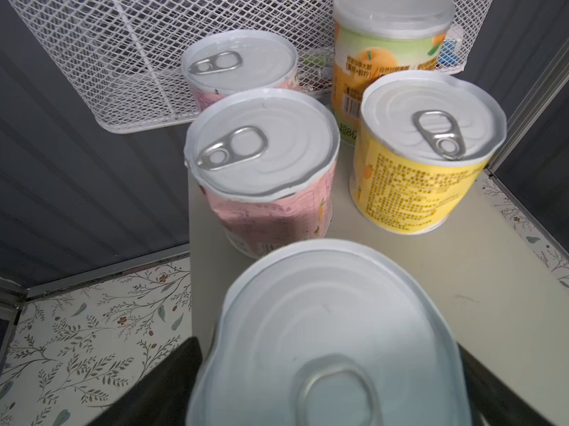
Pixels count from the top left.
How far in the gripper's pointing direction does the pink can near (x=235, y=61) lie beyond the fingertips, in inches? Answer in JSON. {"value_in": 4.8}
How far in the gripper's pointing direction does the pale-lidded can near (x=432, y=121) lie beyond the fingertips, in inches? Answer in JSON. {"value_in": 2.8}
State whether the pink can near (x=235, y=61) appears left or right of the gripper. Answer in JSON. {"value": "left"}
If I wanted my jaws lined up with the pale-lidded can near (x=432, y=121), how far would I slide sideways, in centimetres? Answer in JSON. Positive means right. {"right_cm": 6.2}
